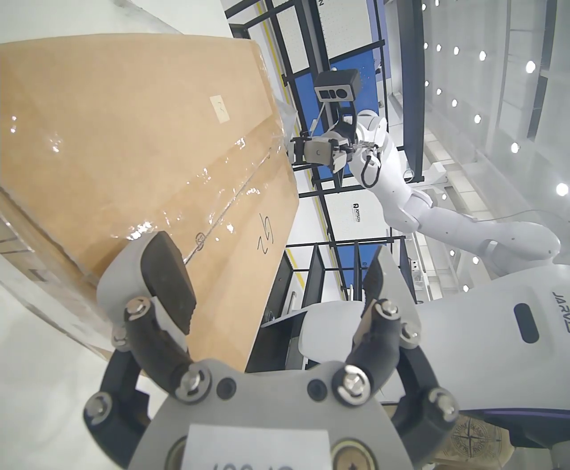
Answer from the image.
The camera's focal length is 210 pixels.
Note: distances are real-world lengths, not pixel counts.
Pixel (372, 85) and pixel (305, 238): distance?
Approx. 1.91 m
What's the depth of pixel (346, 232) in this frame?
Approx. 3.67 m
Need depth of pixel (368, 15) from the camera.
Approx. 1.88 m
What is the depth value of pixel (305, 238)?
Approx. 2.79 m
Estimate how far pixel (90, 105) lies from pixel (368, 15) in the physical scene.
Approx. 2.93 m
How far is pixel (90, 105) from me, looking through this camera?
Approx. 0.09 m
